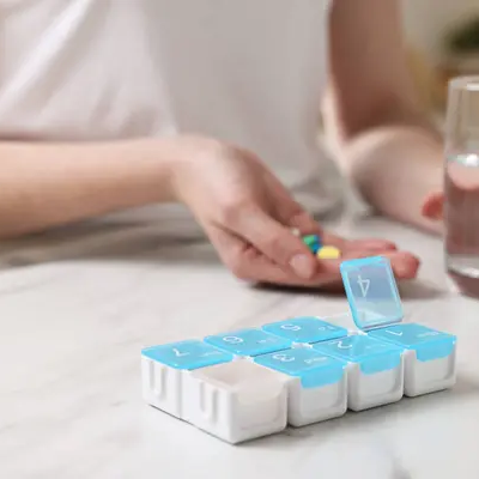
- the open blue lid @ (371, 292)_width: 2cm.
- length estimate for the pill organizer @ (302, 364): 13cm.
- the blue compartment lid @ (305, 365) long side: 4cm.
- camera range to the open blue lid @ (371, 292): 68cm.
